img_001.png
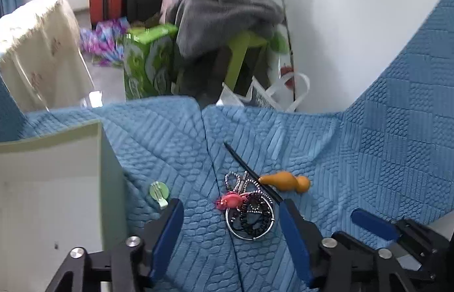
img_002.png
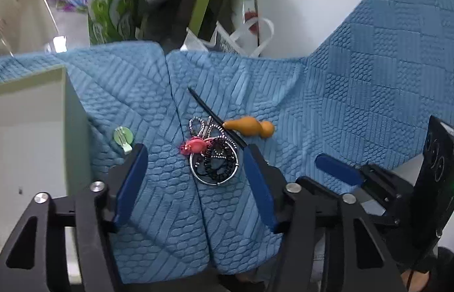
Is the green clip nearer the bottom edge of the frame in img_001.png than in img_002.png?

yes

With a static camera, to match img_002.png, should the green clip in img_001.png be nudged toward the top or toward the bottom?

toward the top

